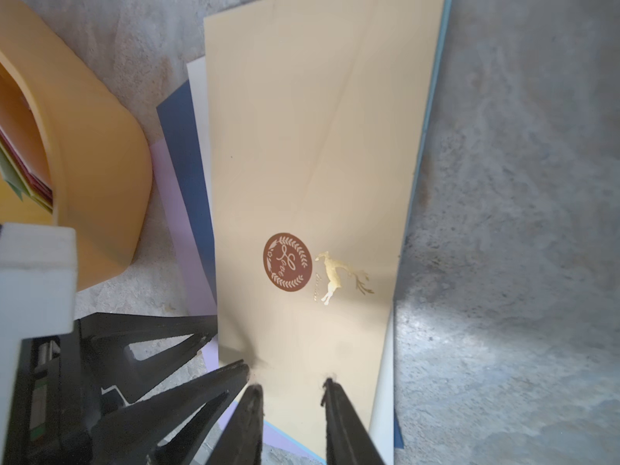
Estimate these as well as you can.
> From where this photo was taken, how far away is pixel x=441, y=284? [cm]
Somewhere near 11.9 cm.
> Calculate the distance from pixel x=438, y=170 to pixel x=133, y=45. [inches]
It's about 8.2 in.
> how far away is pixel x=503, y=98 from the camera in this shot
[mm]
It's about 100 mm away.
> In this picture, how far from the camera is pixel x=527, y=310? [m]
0.108 m or so.
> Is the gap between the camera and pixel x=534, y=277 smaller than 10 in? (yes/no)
Yes
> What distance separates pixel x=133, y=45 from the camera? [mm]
The camera is 177 mm from pixel x=133, y=45.
